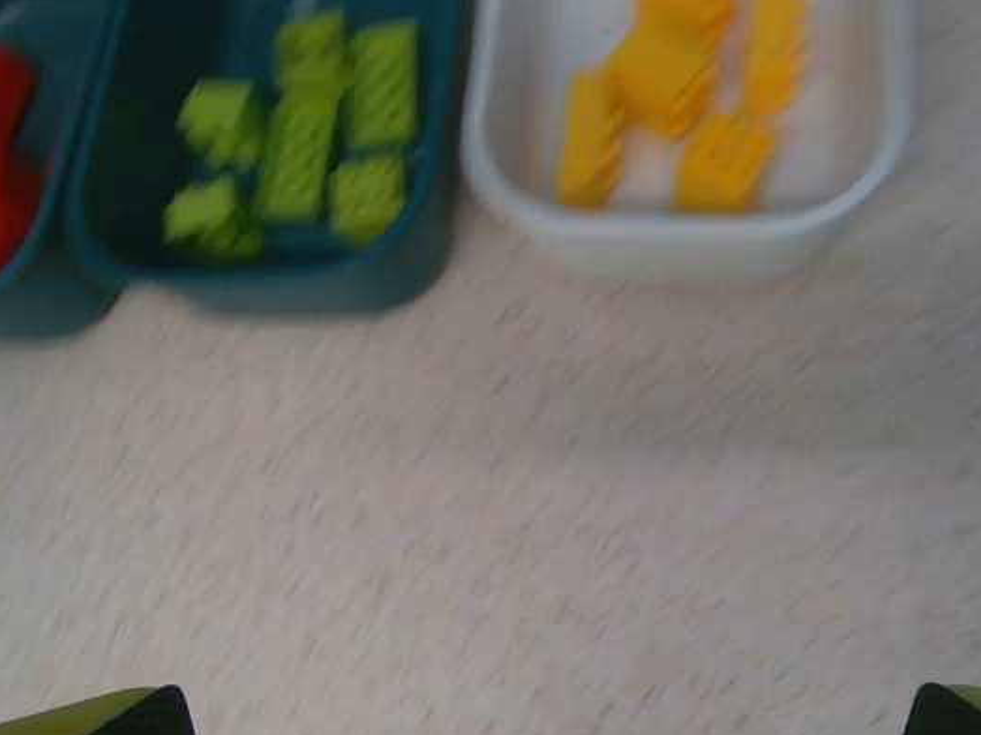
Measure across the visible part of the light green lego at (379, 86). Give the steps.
Actual span ≈ 3.3 cm
Endpoints: (353, 86), (417, 86)
Apparent span = 417 − 353 = 64 px
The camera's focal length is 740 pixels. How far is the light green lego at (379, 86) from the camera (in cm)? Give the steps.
Depth = focal length × actual span ÷ apparent span = 740 × 3.3 ÷ 64 = 38.2 cm
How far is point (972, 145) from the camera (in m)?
0.323
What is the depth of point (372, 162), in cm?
34.4
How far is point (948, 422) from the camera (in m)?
0.293
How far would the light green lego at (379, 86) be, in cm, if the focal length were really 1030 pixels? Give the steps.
Depth = focal length × actual span ÷ apparent span = 1030 × 3.3 ÷ 64 = 53.1 cm
